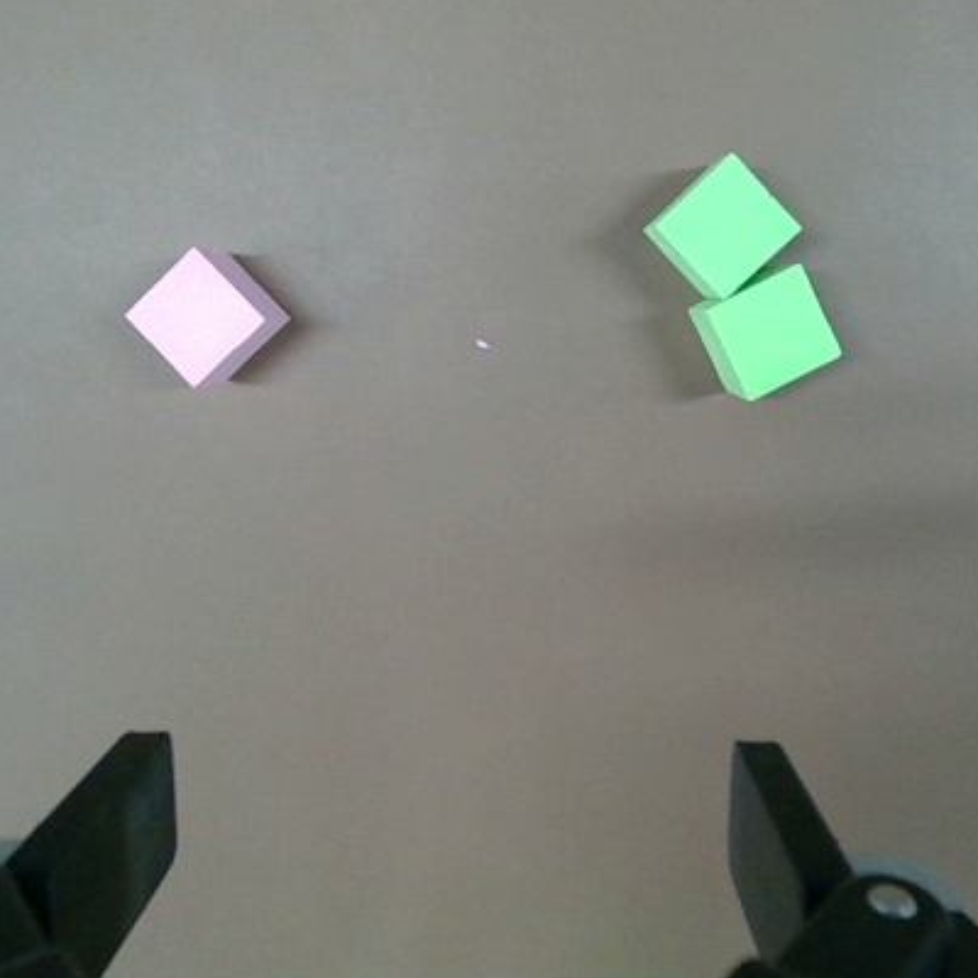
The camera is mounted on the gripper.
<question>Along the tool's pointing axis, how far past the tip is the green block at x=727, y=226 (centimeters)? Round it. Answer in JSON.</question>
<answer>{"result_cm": 40}</answer>
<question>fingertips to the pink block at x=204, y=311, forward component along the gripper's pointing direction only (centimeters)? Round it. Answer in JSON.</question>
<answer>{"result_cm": 39}</answer>
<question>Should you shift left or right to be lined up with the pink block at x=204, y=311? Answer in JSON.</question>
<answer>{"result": "left"}</answer>
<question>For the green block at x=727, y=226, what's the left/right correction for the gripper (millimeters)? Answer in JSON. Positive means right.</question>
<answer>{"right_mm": 133}</answer>
